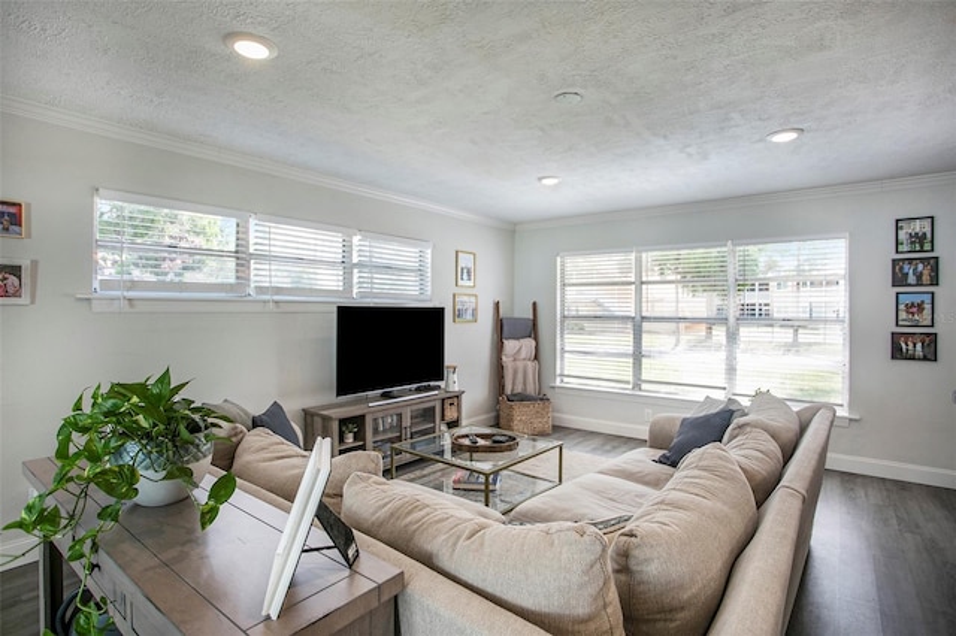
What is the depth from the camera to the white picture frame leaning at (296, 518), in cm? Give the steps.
Edge pixels: (328, 438), (266, 616)
Physical span across the view: about 37.0 cm
Span in the image = sqrt((328 - 266)^2 + (616 - 438)^2) = 188 px
Focal length: about 500 px
Distance from the camera = focal length * physical span / span in the image = 500 * 37.0 / 188 = 98.4 cm
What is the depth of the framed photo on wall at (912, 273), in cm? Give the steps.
Edge pixels: (891, 272), (939, 271)
Physical span across the view: about 39.9 cm
Span in the image = sqrt((939 - 891)^2 + (272 - 271)^2) = 48 px
Distance from the camera = focal length * physical span / span in the image = 500 * 39.9 / 48 = 415.6 cm
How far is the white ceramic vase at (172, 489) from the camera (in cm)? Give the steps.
Edge pixels: (136, 486), (208, 470)
Physical span across the view: about 21.3 cm
Span in the image = sqrt((208 - 136)^2 + (486 - 470)^2) = 74 px
Distance from the camera = focal length * physical span / span in the image = 500 * 21.3 / 74 = 143.9 cm
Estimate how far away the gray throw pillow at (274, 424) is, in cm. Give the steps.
Edge pixels: (251, 418), (301, 440)
Physical span across the view: about 32.8 cm
Span in the image = sqrt((301 - 251)^2 + (440 - 418)^2) = 55 px
Distance from the camera = focal length * physical span / span in the image = 500 * 32.8 / 55 = 298.2 cm
